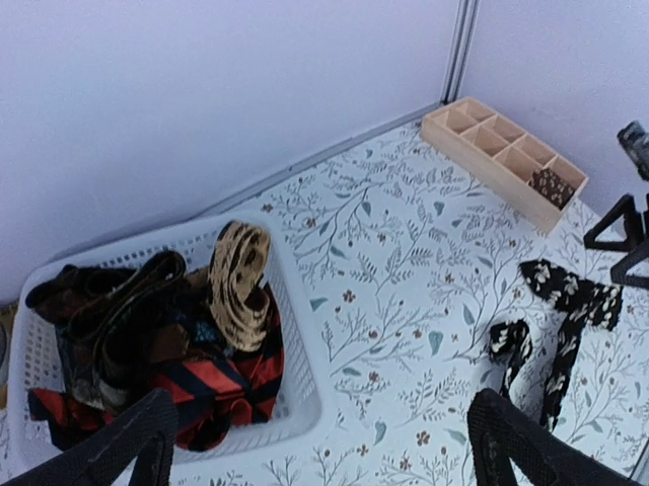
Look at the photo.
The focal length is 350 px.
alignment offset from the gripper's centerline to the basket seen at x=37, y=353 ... 13 in to the left; 6 in down.
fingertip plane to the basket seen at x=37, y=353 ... 5 in.
